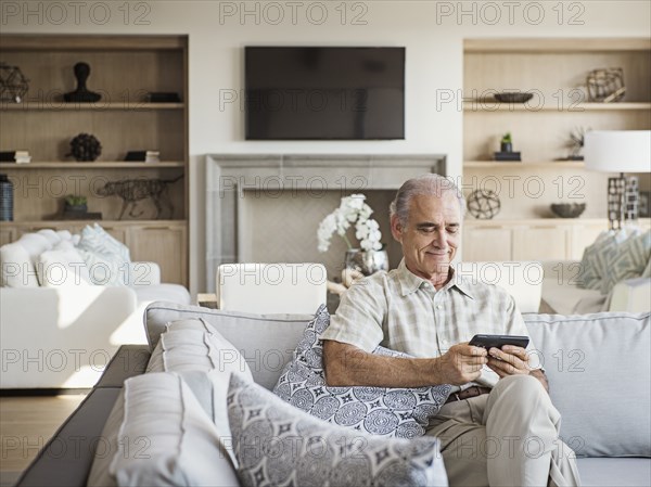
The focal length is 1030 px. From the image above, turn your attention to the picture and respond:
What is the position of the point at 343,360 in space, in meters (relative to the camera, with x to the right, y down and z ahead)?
(0.04, 0.29, 2.55)

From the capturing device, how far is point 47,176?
27.1ft

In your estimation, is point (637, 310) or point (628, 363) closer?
point (628, 363)

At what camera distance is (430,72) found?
25.6 ft

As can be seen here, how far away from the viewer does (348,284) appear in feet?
17.4

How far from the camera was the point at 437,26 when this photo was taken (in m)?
7.76

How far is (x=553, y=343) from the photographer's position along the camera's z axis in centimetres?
280

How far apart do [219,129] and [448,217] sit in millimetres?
5189

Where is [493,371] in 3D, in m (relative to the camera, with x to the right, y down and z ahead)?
(0.43, 0.33, 2.64)

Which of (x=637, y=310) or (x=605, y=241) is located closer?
(x=637, y=310)

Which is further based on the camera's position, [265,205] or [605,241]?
[265,205]

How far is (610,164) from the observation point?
6645mm

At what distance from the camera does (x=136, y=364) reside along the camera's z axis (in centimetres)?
269

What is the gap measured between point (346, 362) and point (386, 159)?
5.40 m

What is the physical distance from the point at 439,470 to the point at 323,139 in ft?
21.1

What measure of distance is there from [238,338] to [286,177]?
16.8 ft

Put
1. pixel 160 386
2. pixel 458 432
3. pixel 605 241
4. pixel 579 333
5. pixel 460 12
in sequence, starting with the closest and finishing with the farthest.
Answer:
pixel 160 386
pixel 458 432
pixel 579 333
pixel 605 241
pixel 460 12

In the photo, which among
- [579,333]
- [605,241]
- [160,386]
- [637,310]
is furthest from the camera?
[605,241]

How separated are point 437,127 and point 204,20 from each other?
193cm

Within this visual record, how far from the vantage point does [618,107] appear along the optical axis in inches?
320

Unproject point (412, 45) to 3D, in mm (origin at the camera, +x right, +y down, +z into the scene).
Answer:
(659, -1498, 7793)

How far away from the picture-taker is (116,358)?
9.09ft

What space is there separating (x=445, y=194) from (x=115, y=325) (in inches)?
110
